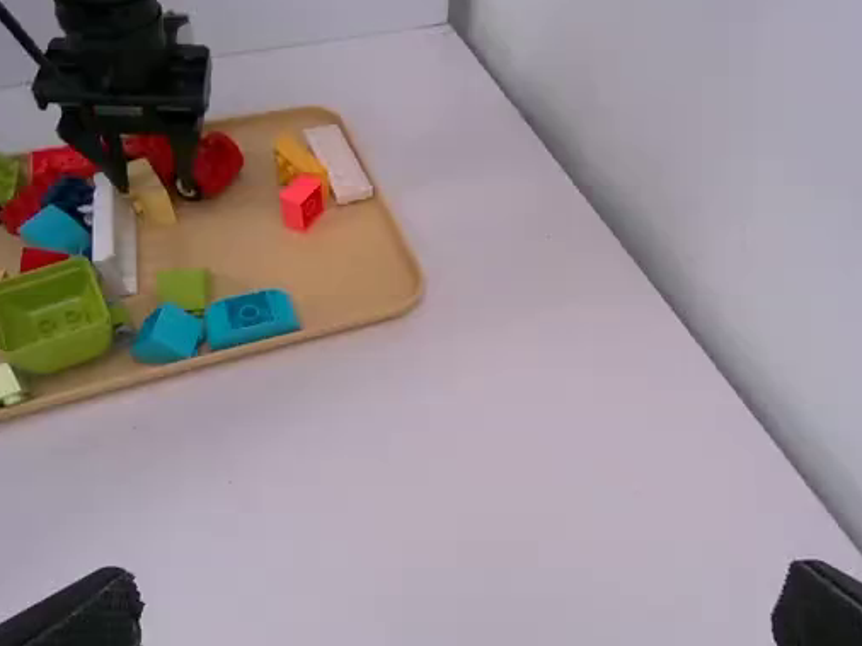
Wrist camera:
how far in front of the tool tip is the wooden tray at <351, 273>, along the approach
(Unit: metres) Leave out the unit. 0.43
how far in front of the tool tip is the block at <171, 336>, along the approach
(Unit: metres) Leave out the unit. 0.33
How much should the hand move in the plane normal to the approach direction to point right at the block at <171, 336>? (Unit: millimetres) left: 192, then down: 107
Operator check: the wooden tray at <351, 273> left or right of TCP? left
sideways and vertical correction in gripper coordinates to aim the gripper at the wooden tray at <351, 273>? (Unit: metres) left: 0.09, then down: 0.10
